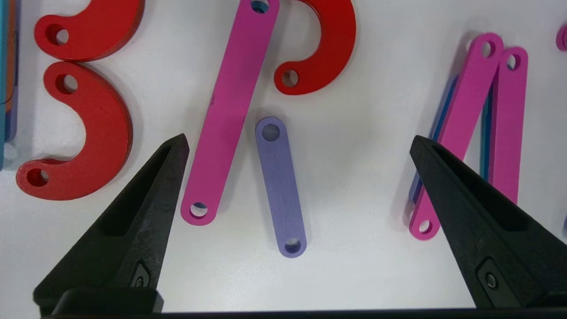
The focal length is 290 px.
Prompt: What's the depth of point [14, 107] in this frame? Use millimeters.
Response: 143 mm.

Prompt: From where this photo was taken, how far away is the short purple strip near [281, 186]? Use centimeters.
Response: 16.7 cm.

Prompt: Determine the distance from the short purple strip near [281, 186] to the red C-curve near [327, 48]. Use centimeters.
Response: 8.1 cm.

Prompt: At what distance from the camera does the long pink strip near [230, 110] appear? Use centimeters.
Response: 15.3 cm.

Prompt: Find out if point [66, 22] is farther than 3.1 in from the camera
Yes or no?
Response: Yes.

